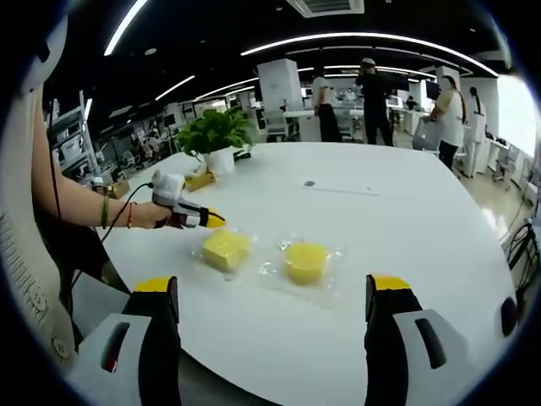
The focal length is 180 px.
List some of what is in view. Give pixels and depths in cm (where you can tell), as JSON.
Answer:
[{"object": "white table", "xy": [406, 245], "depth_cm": 31.0}, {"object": "square silicone block", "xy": [226, 248], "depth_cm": 35.9}, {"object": "potted plant", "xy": [215, 139]}, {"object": "round silicone block", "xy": [306, 260], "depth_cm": 30.3}]

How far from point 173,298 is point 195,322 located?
0.248m

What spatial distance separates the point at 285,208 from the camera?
523mm

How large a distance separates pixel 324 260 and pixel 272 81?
5.638m

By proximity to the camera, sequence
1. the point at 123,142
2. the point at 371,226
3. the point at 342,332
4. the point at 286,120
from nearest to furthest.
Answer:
the point at 342,332, the point at 371,226, the point at 286,120, the point at 123,142

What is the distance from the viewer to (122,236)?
0.516m

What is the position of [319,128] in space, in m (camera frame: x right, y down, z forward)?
(0.862, -1.302, 2.959)

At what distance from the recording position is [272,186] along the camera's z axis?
0.659 m

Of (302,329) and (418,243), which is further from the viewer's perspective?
(418,243)

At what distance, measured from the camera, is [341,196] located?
52.7 centimetres

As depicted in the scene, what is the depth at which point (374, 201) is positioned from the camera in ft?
1.545

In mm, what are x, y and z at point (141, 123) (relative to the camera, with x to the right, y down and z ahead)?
(-4350, -2544, 4363)

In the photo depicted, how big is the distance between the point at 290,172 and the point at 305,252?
1.543ft

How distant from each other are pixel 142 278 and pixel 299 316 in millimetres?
394

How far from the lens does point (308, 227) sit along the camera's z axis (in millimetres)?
435

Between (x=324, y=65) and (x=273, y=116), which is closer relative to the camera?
(x=273, y=116)

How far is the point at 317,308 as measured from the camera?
25.2cm

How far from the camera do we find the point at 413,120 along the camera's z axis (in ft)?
12.011
